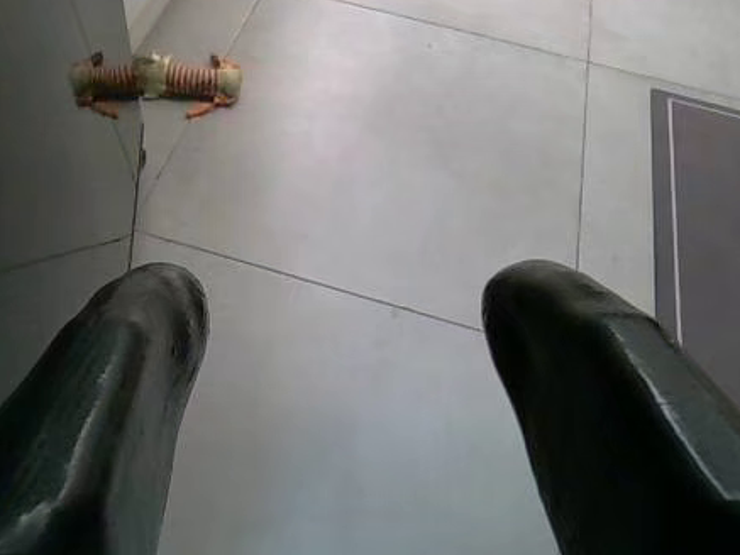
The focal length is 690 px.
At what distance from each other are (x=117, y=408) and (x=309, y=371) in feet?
2.476

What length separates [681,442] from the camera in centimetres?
6.5

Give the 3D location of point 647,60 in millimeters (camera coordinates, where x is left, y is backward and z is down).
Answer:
(-469, -1184, -370)

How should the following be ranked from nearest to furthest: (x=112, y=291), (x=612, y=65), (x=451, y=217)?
(x=112, y=291) → (x=451, y=217) → (x=612, y=65)

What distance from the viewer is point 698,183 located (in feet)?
3.432

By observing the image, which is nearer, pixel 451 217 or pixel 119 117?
pixel 119 117

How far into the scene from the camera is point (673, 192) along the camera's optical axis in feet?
3.378

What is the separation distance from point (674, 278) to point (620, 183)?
16.3cm

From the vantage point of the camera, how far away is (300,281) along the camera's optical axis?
0.868 metres

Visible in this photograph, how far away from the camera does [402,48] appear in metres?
1.114

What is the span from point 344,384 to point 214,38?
0.616 m

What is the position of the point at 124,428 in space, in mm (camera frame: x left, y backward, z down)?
(24, -65, 15)

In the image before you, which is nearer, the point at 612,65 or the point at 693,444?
the point at 693,444

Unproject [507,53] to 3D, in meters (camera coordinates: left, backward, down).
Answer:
(-0.226, -1.141, -0.372)

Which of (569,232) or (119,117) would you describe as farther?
(569,232)

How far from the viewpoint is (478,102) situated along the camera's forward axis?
3.510ft

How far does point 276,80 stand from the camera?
1.040 meters

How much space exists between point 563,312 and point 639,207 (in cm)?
99.4

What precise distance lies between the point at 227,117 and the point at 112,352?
0.967 metres

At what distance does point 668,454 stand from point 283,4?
3.908 feet

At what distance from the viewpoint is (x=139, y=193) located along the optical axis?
2.947 ft

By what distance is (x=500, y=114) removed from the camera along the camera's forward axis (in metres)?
1.063

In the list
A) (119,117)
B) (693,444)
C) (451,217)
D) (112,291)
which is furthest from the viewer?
(451,217)
